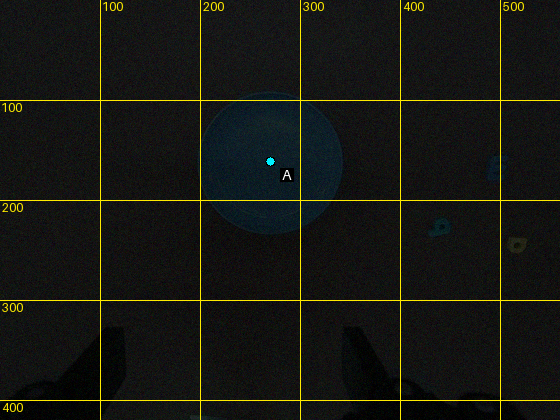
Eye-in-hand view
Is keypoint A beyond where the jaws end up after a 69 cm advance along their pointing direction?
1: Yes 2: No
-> 2
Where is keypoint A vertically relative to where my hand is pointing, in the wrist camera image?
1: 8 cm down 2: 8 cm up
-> 2
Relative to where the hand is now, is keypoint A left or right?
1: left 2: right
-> 2
